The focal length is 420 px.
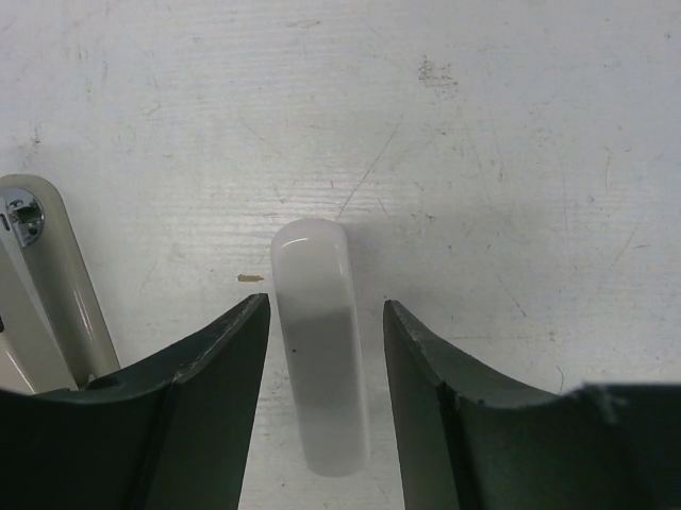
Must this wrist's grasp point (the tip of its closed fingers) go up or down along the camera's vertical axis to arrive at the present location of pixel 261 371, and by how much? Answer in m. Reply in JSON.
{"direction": "down", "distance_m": 0.020}

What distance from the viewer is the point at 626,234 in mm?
194

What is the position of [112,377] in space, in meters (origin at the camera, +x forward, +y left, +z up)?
(0.078, 0.043, -0.022)

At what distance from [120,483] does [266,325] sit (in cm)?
9.5

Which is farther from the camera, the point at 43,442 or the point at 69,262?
the point at 69,262

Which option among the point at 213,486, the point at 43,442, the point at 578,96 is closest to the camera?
the point at 43,442

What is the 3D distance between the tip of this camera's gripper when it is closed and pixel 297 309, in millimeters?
14

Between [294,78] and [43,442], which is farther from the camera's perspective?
[294,78]

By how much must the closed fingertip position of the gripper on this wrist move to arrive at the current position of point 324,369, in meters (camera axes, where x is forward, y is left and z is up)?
(0.014, 0.001, -0.026)

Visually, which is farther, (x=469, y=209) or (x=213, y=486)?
(x=469, y=209)

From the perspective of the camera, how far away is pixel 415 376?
87 mm

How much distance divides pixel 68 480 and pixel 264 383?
159 mm

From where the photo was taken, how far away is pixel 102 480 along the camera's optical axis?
0.179 ft

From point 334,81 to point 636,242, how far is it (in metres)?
0.160

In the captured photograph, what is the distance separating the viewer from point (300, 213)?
198 millimetres

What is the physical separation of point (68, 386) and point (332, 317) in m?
0.119

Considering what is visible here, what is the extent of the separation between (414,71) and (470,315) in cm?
11.7

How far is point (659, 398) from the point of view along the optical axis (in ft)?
0.107

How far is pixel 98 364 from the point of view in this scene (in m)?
0.197

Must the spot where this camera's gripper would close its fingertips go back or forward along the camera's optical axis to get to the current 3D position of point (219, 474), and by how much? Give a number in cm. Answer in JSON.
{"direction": "back", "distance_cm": 5.4}

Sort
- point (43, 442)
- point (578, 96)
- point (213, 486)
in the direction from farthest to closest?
point (578, 96) → point (213, 486) → point (43, 442)

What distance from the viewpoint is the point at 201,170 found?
199 mm

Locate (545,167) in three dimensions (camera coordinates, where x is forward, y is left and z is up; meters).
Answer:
(0.194, -0.096, 0.043)

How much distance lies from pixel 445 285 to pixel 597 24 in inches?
5.46

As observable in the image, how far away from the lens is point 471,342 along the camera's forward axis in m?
0.198

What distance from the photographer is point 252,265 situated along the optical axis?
20.0cm

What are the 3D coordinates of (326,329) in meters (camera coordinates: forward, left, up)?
(0.161, 0.005, -0.027)
